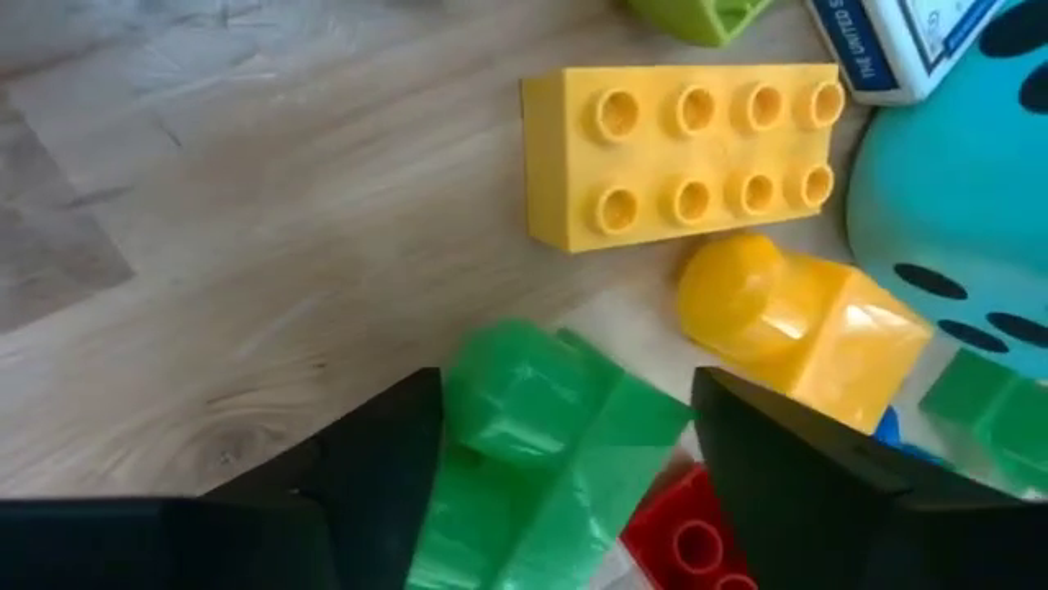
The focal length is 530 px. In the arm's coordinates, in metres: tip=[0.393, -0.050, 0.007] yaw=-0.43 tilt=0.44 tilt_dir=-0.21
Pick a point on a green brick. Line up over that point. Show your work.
Green brick: at (541, 443)
Spot straight below the gripper: (576, 392)
Gap right in the picture ≈ -0.015 m
Gap up in the picture ≈ -0.001 m
Picture right, in the arm's axes = (cos(yaw), sin(yaw)) = (cos(-0.43), sin(-0.43)) = (0.909, -0.417)
Picture up, in the arm's axes = (-sin(yaw), cos(yaw)) = (0.417, 0.909)
Move = gap right · picture right + gap up · picture up = -0.015 · (0.909, -0.417) + (-0.001) · (0.417, 0.909) = (-0.014, 0.005) m
New position = tip + move = (0.393, -0.050) + (-0.014, 0.005) = (0.379, -0.045) m
Distance to move = √((-0.014)² + 0.005²) = 0.015 m
Lined up before moving (within 0.02 m)? 0.015 < 0.02, so yes
